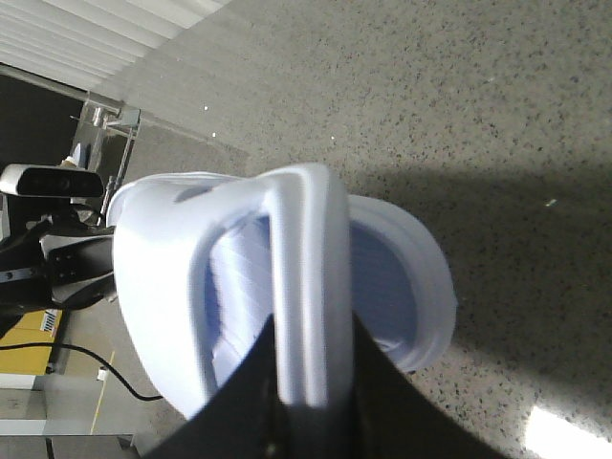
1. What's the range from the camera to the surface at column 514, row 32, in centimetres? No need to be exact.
30
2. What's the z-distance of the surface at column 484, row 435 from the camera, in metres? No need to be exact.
0.25
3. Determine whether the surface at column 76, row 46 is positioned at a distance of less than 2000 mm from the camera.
Yes
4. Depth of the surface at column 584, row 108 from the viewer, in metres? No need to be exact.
0.25
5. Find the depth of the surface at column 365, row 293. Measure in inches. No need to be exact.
7
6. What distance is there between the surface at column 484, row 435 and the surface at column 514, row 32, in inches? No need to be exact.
9
